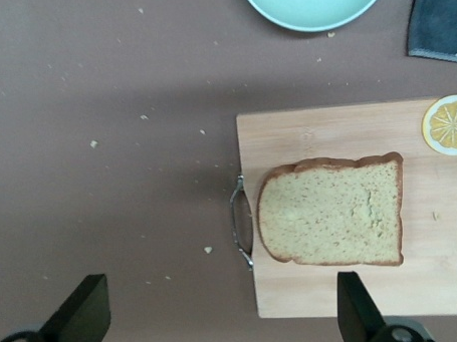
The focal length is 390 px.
Report the point-to-point distance between the bread slice @ (328, 211) and the cutting board @ (446, 188). [centimetres]
Answer:
11.8 cm
Determine the physical width of the bread slice @ (328, 211). [centimetres]
Answer:
14.5 cm
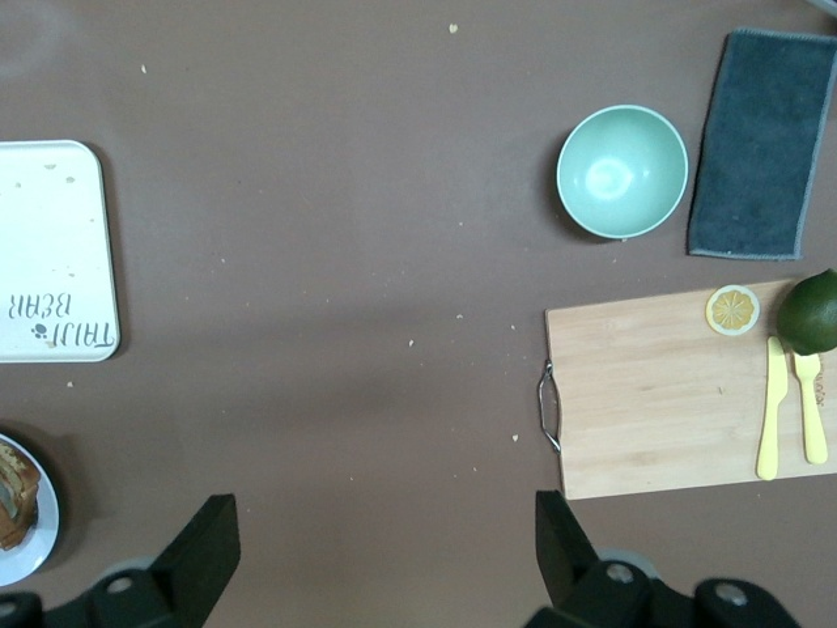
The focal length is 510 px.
Report the point-to-point distance between the bread slice @ (21, 493) and the green bowl @ (623, 162). [centimetres]
Answer:
81.1 cm
Determine the physical width of the green bowl @ (623, 162). [centimetres]
Answer:
13.1 cm
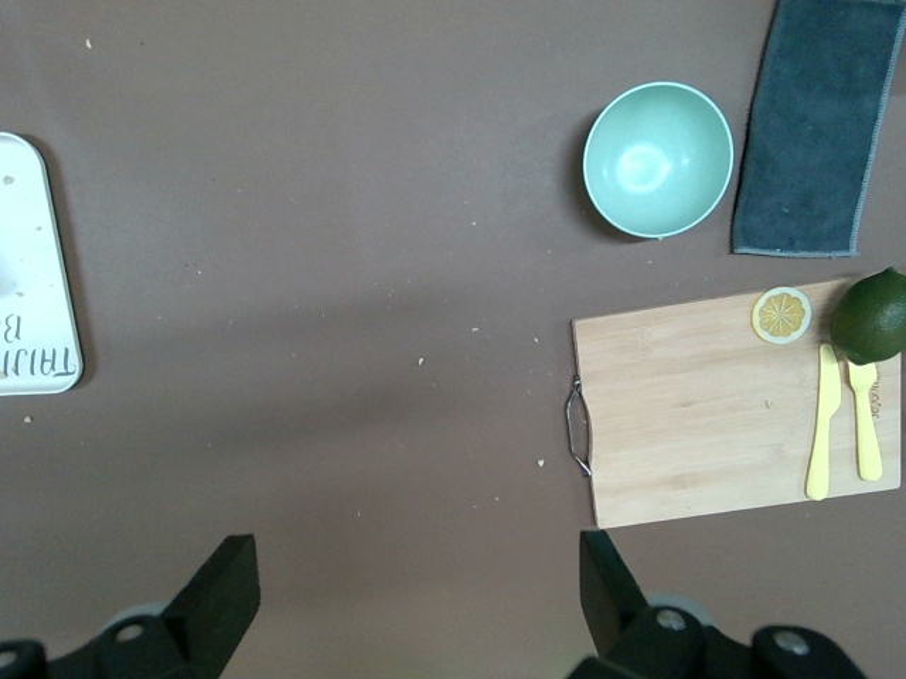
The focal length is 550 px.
Report the point-to-point distance between the cutting board @ (700, 406) and the green bowl @ (658, 147). [centimetres]
Answer:
26.6 cm
